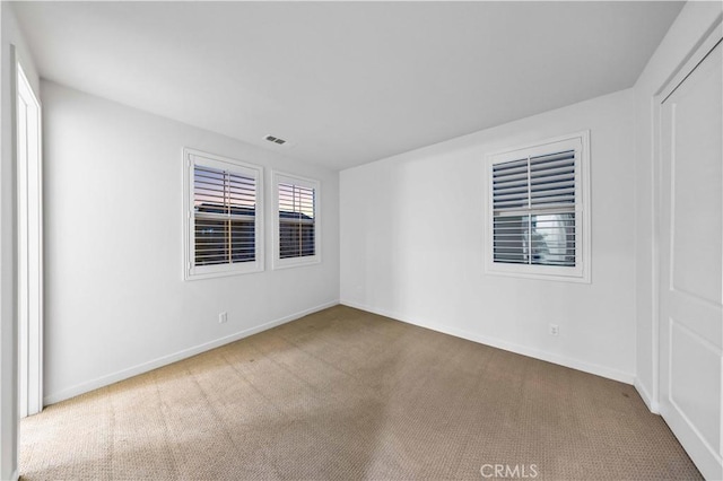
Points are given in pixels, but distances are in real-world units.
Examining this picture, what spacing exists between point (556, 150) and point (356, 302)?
357 centimetres

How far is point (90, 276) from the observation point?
2.27 m

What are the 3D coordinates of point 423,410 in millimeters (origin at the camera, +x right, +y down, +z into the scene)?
(475, 1313, 1962)

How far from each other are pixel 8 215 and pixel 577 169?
420 cm

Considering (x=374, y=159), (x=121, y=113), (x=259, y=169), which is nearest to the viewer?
(x=121, y=113)

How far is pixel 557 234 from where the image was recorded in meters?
2.65

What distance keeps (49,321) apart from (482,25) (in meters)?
3.87

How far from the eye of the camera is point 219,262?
3152mm

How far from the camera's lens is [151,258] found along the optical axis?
262 cm

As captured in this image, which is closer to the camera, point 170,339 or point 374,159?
point 170,339

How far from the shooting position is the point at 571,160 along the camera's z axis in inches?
101

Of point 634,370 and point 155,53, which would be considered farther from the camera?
point 634,370

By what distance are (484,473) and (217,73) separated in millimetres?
3267

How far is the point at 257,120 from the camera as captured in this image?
2801 mm

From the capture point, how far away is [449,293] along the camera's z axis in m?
3.47

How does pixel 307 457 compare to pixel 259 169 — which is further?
pixel 259 169

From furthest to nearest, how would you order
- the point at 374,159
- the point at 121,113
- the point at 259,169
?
the point at 374,159 > the point at 259,169 > the point at 121,113

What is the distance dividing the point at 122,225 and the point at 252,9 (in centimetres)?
226

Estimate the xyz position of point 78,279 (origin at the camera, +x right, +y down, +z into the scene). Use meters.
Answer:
(-2.46, 0.34, 2.21)

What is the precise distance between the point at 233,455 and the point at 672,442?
2780mm

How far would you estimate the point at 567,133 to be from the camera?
256cm

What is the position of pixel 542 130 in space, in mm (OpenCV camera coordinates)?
(1932, -1173, 2707)

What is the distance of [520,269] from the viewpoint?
2.86m
